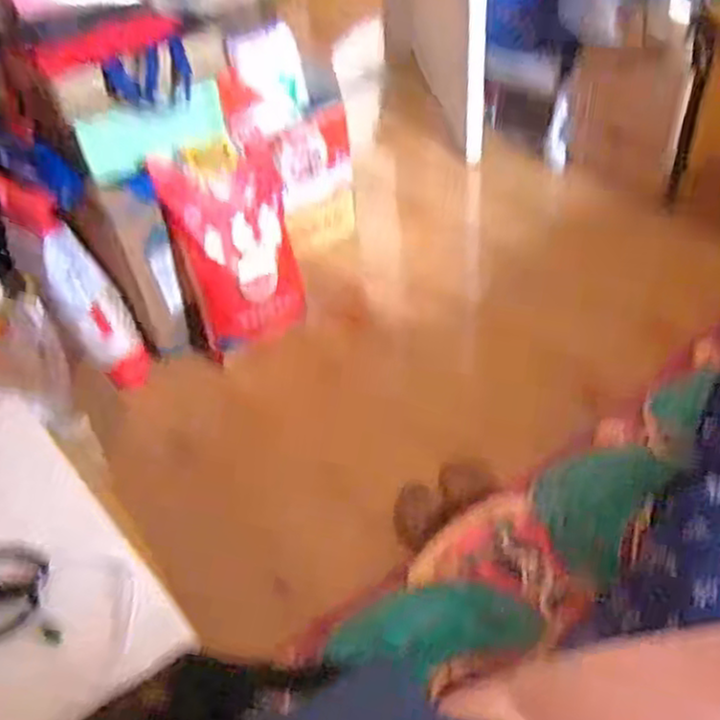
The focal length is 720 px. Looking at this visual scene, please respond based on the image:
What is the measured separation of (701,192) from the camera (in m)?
1.670

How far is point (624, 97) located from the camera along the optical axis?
1786 millimetres

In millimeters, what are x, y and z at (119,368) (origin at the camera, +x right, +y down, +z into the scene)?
(-473, 26, 1515)

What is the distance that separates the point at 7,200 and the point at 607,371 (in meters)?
1.404

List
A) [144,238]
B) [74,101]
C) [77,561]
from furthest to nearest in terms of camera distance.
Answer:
[144,238] > [74,101] > [77,561]

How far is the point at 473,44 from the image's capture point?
191.0 centimetres

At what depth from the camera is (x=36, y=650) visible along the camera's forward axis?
0.600 m

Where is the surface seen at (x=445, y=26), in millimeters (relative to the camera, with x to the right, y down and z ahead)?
(280, -1010, 2350)

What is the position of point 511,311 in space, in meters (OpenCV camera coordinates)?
(0.455, -0.134, 2.123)

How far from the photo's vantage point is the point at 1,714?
567mm

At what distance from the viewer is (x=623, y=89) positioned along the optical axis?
176.6cm

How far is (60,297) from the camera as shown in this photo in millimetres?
1415

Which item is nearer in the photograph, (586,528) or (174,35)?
(586,528)

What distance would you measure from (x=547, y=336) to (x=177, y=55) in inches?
45.76

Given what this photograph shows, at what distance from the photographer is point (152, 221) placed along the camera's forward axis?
4.750ft

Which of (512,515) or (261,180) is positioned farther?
(261,180)

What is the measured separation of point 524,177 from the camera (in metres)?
2.058

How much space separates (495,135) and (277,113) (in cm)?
61.8

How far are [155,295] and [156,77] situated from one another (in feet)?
1.276

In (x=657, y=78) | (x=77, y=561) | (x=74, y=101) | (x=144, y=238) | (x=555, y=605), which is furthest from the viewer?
(x=657, y=78)

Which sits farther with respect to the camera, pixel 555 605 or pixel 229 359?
pixel 229 359

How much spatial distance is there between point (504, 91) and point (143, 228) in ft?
3.626

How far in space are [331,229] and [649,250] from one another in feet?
2.630
